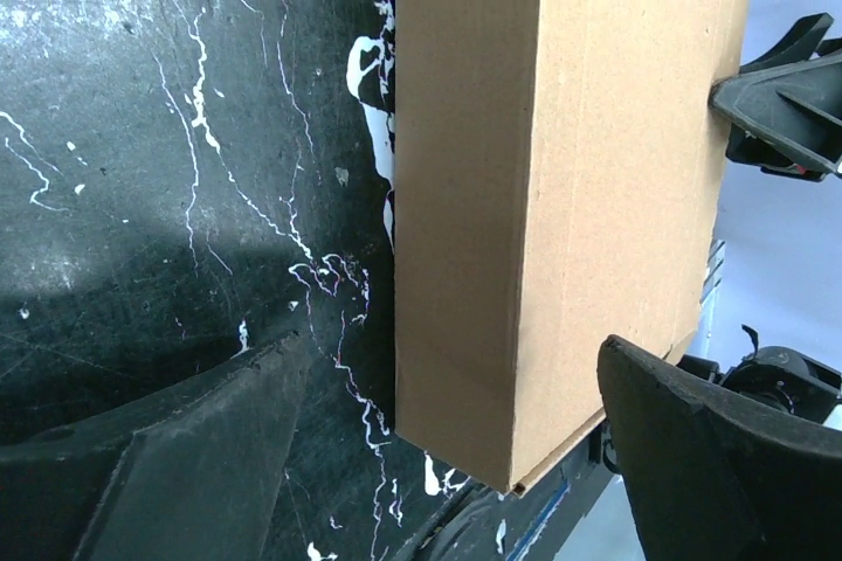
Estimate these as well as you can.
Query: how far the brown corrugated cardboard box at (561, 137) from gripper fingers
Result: The straight-line distance between the gripper tips and the brown corrugated cardboard box at (561, 137) is 7.2 centimetres.
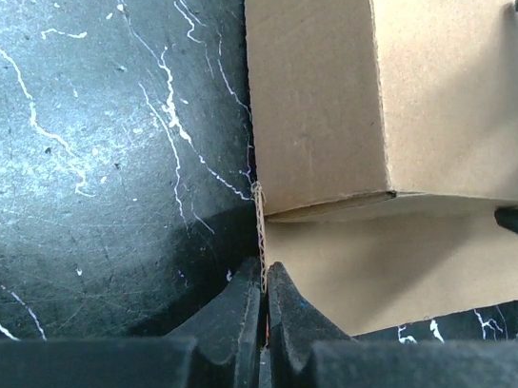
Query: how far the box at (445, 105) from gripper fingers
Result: The straight-line distance between the gripper tips and the box at (445, 105) is 8.2 centimetres.
